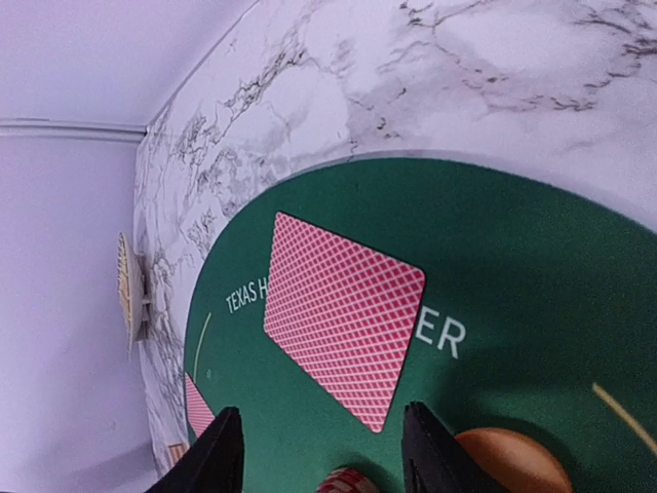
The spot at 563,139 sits 6.9 cm from the camera.
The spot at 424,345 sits 10.2 cm from the camera.
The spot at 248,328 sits 19.7 cm from the camera.
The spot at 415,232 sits 10.5 cm from the camera.
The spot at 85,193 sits 57.8 cm from the camera.
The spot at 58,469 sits 54.1 cm from the camera.
